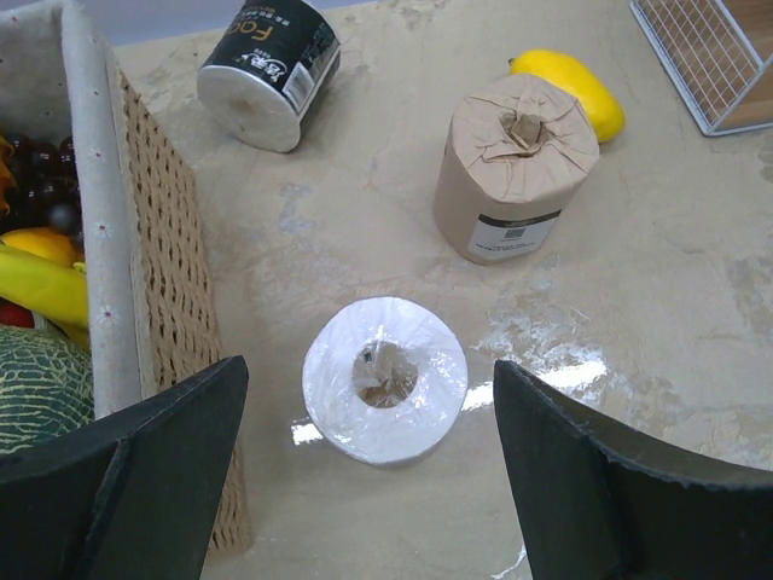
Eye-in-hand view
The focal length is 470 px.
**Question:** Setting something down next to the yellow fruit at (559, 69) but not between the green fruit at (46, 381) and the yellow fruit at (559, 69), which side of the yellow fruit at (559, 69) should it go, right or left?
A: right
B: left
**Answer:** A

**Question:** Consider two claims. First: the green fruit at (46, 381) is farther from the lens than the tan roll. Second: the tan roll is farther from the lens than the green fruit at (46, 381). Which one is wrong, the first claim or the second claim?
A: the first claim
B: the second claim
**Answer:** A

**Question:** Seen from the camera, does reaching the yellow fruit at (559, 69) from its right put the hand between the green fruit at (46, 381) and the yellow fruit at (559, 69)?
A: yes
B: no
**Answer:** B

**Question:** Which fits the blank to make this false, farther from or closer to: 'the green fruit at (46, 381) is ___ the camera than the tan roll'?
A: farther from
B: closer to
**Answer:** A

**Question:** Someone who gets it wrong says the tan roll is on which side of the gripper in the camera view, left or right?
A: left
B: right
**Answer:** A

